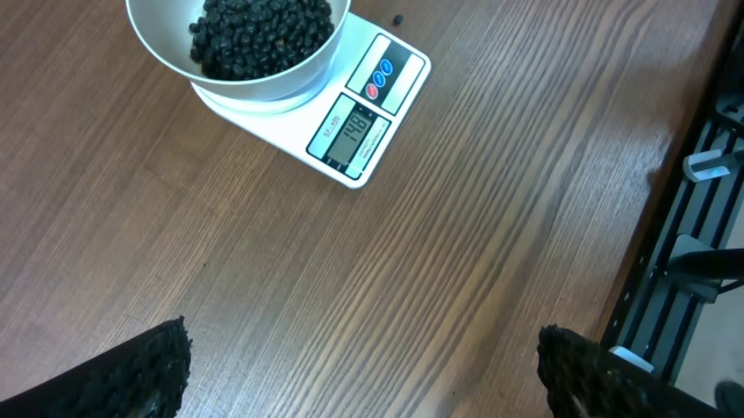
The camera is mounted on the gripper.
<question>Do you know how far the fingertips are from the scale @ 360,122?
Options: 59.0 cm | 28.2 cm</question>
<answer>28.2 cm</answer>
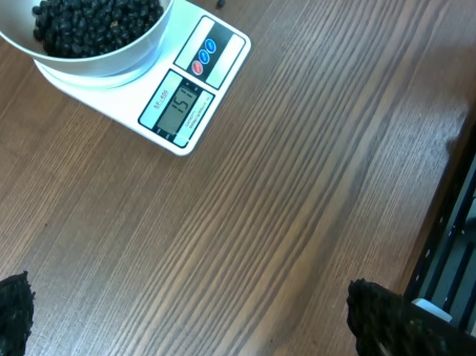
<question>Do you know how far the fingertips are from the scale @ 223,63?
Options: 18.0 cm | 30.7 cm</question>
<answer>30.7 cm</answer>
